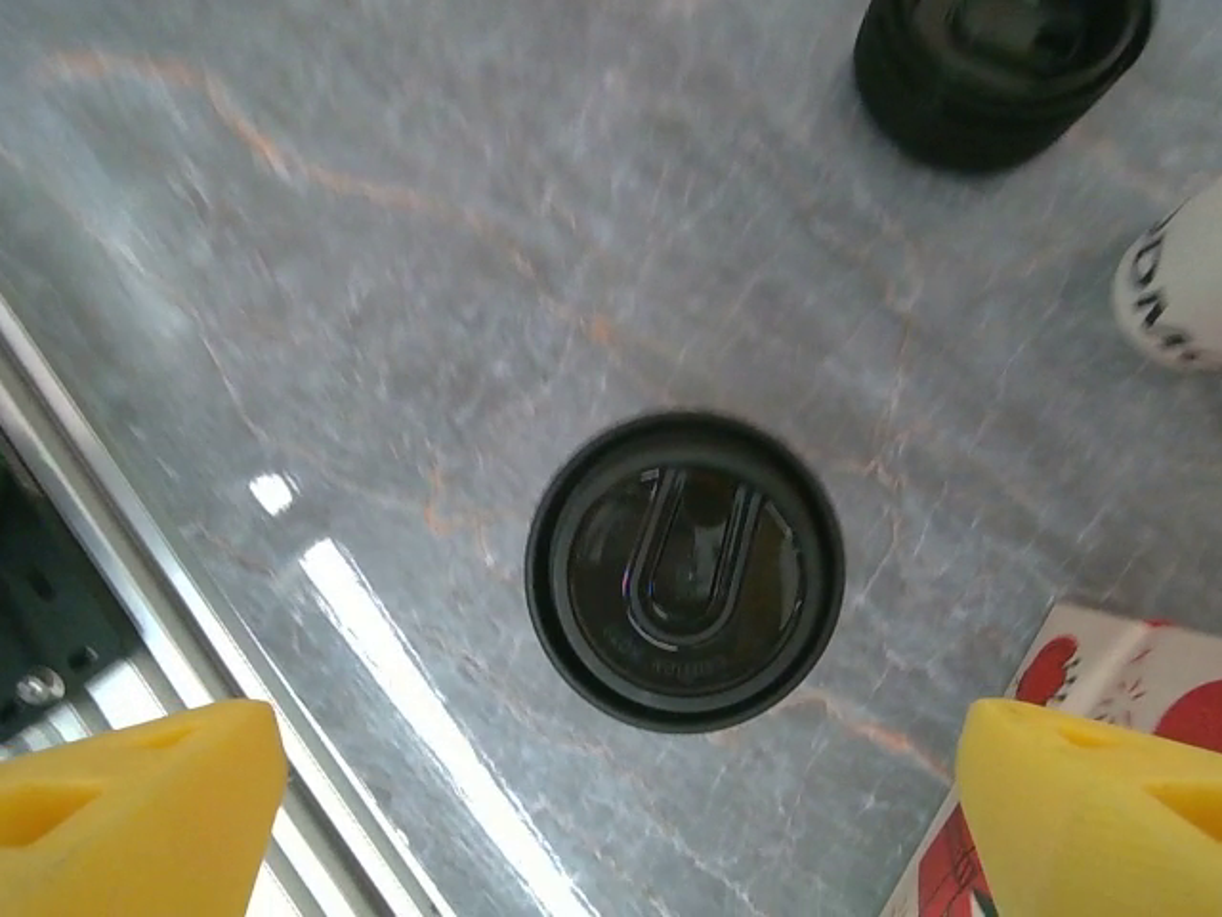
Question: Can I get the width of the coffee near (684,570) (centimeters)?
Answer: 8.7 cm

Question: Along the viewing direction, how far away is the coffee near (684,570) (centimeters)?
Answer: 19.6 cm

